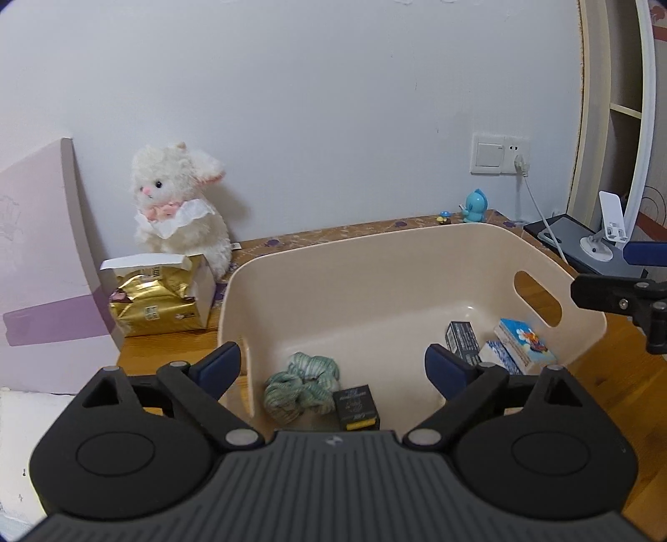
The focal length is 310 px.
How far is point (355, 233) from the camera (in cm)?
58.5
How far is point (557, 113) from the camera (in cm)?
55.8
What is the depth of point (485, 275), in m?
0.346
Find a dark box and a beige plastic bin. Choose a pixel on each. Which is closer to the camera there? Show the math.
Dark box: at (355, 407), depth ≈ 24.3 cm
Beige plastic bin: at (369, 302), depth ≈ 34.4 cm
Comparison: 24.3 < 34.4
Closer: dark box
